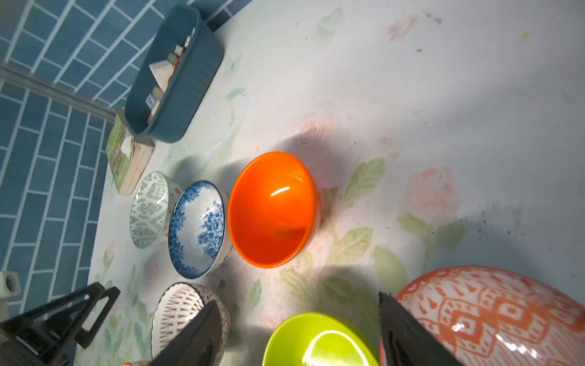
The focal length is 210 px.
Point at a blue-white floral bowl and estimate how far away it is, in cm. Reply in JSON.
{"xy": [200, 242], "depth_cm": 30.9}
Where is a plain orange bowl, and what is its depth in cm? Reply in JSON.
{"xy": [275, 201], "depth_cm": 26.0}
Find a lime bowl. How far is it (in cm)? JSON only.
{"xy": [311, 339], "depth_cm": 21.2}
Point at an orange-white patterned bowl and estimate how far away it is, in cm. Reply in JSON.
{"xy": [500, 319], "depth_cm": 15.1}
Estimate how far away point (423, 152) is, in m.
0.20
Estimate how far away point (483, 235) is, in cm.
17.0
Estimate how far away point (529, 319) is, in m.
0.14
